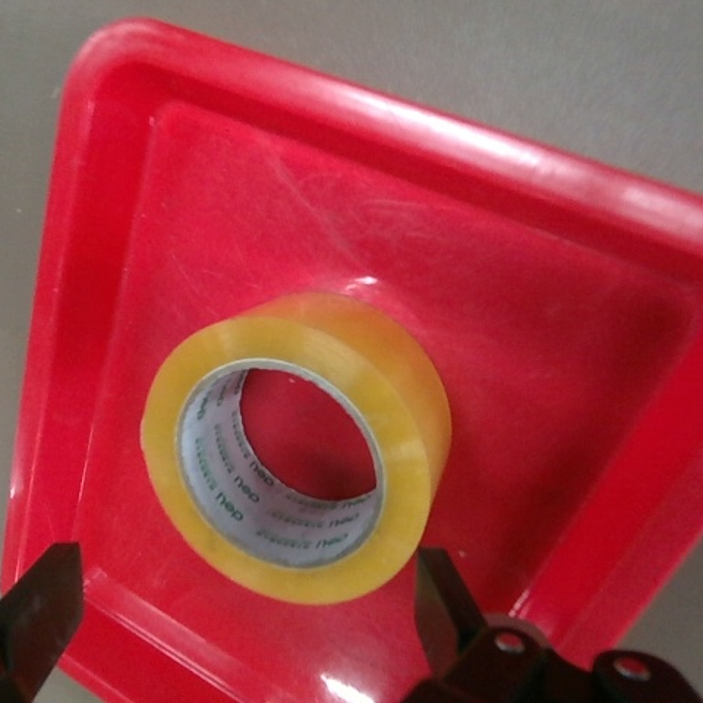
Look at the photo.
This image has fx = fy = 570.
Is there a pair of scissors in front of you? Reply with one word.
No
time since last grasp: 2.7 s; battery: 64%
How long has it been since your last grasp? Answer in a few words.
2.7 seconds
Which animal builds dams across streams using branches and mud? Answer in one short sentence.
Beavers build dams out of branches and mud.
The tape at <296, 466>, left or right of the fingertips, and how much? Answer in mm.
right 14
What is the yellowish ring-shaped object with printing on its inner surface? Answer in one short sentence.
It is a roll of packing tape.
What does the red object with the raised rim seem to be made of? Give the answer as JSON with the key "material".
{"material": "plastic"}
